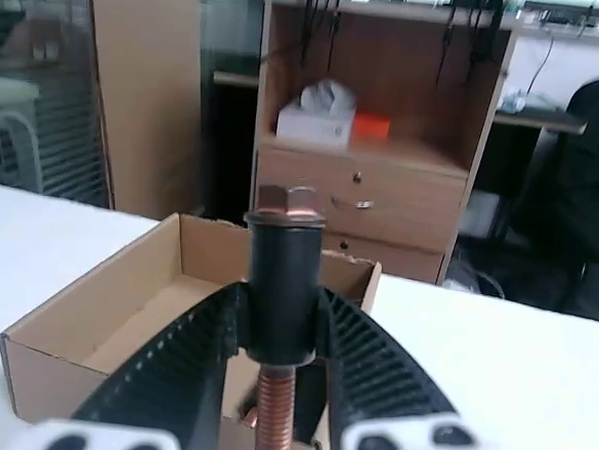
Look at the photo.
I need to know if the wooden cabinet at column 371, row 188 is closer than 180 cm to the camera.
A) Yes
B) No
A)
Is the open cardboard box at column 157, row 311 or the copper bolt at column 273, row 412 the nearer one?
A) the copper bolt
B) the open cardboard box
A)
Given the surface at column 560, row 282 and the surface at column 434, row 123, return the one closer to the camera.
A) the surface at column 434, row 123
B) the surface at column 560, row 282
A)
Verify: the surface at column 355, row 208 has smaller depth from the camera than the black sleeve at column 284, row 289.
A) No
B) Yes
A)
If I'm looking through this camera, how far away is the surface at column 110, row 308?
A) 28 cm
B) 19 cm
A)
